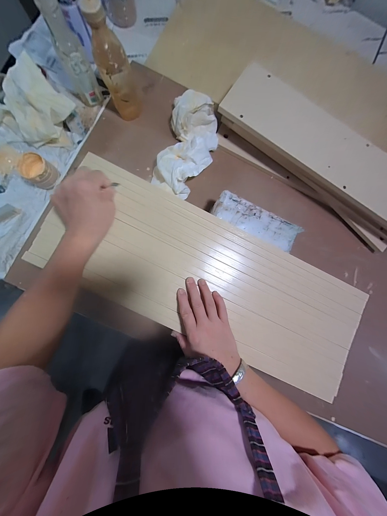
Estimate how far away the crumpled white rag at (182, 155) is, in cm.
47.4
